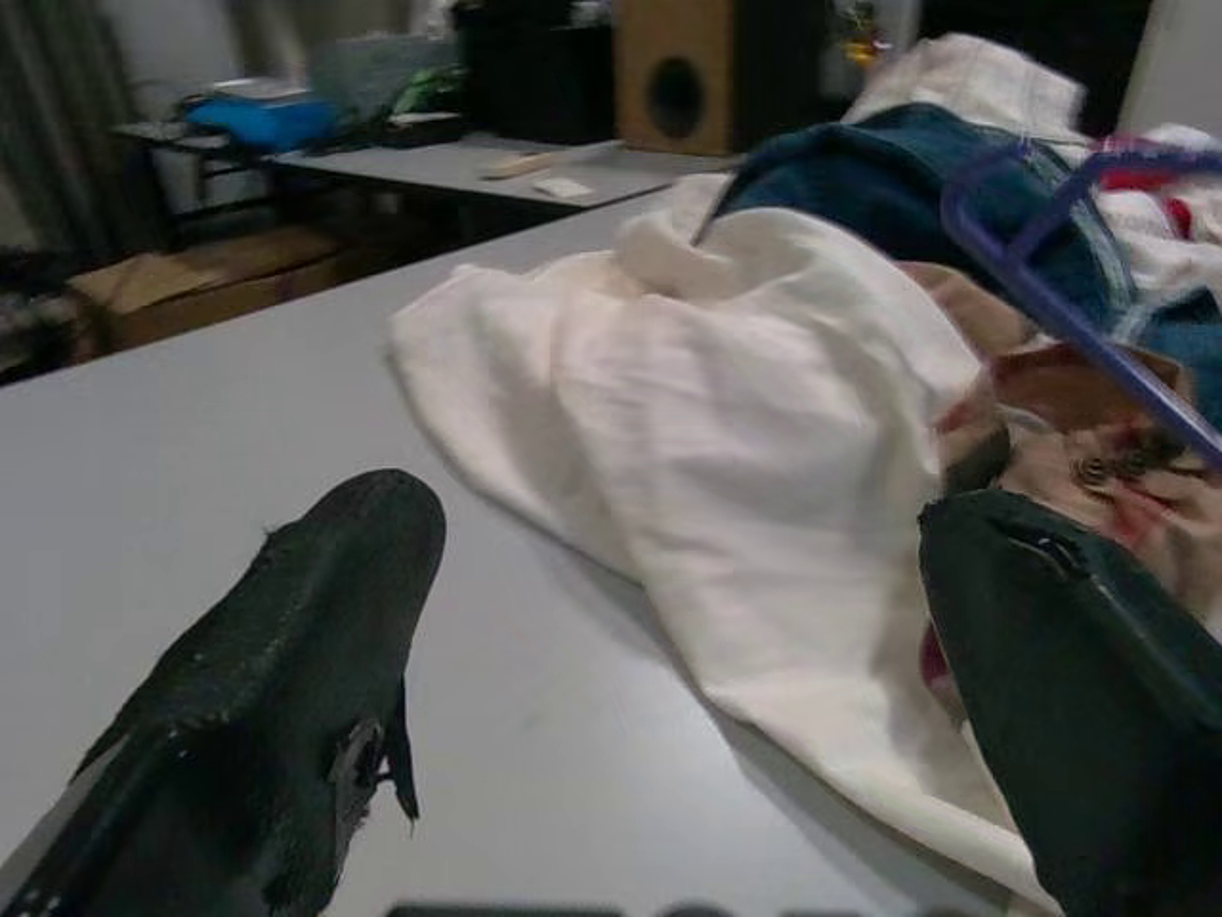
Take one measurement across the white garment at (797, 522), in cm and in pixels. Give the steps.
Physical size: about 16.0 cm
Opposite edges: (680, 654), (962, 338)
Size in pixels = sqrt((962 - 680)^2 + (654 - 338)^2) = 424 px
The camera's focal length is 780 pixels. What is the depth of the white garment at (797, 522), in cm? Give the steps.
Distance = focal length * physical size / size in pixels = 780 * 16.0 / 424 = 29.4 cm
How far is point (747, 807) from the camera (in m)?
0.235
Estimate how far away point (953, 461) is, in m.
0.273
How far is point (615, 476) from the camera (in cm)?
31.7
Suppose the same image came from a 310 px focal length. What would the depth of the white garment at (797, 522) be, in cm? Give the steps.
Distance = focal length * physical size / size in pixels = 310 * 16.0 / 424 = 11.7 cm
